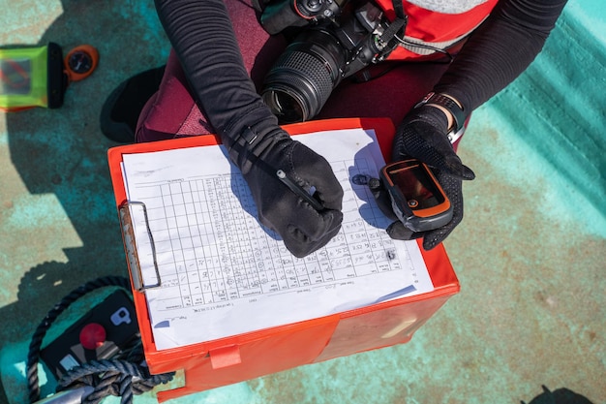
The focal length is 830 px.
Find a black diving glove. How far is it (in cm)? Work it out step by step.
Position in the image: (440, 163)
Opposite edges: (427, 105), (427, 248)
Size in pixels = 248 - 105 = 143 px
Physical size ≈ 15.9 cm
Distance from the camera = focal length · physical size / size in pixels = 830 · 15.9 / 143 = 92.3 cm
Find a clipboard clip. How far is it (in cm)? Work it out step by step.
Position in the image: (133, 245)
Opposite edges: (128, 201), (144, 291)
Size in pixels = √((144 - 128)² + (291 - 201)²) = 91 px
Physical size ≈ 9.3 cm
Distance from the camera = focal length · physical size / size in pixels = 830 · 9.3 / 91 = 84.8 cm
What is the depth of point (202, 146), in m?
0.922
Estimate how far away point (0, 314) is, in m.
1.119
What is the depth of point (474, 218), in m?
1.270
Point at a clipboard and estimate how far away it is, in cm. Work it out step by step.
Position in the image: (285, 336)
Opposite edges: (134, 298), (456, 293)
Size in pixels = √((456 - 134)² + (298 - 293)²) = 322 px
Physical size ≈ 34.8 cm
Distance from the camera = focal length · physical size / size in pixels = 830 · 34.8 / 322 = 89.7 cm
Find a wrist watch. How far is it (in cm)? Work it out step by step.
Position in the image: (448, 107)
Opposite edges: (427, 94), (464, 121)
Size in pixels = √((464 - 427)² + (121 - 94)²) = 46 px
Physical size ≈ 5.4 cm
Distance from the camera = focal length · physical size / size in pixels = 830 · 5.4 / 46 = 97.4 cm
